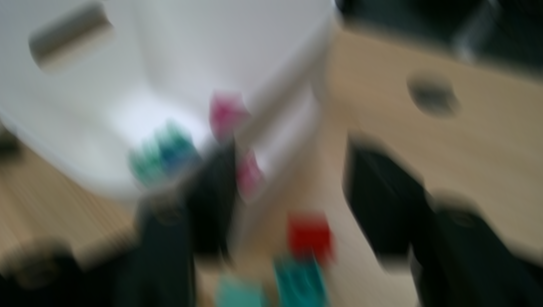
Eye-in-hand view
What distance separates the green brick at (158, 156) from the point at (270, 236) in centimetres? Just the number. 13.8
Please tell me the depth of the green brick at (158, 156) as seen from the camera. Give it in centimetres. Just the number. 28.0
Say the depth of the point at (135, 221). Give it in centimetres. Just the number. 26.2
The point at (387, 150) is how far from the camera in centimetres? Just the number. 27.9
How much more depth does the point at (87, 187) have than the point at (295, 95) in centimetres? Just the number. 13.1
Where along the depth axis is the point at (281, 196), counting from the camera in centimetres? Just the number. 23.4
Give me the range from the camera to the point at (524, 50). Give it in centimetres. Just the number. 127.5
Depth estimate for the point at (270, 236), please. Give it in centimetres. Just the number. 24.0
